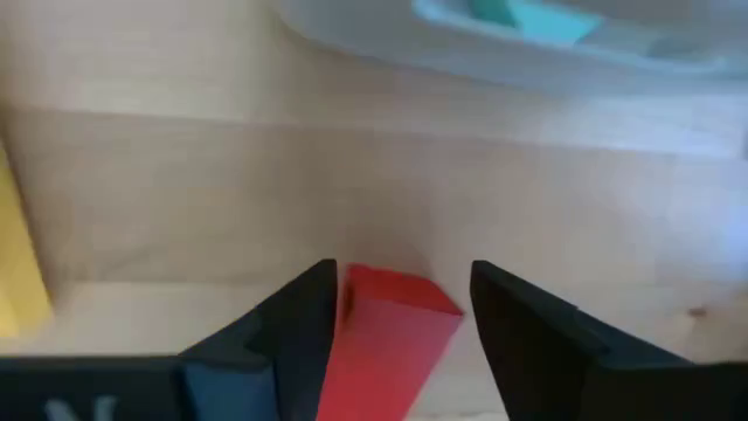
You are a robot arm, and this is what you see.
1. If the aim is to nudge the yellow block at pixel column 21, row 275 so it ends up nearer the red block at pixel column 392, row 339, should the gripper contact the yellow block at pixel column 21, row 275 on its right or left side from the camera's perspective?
left
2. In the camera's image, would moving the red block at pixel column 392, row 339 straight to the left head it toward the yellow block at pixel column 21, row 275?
yes
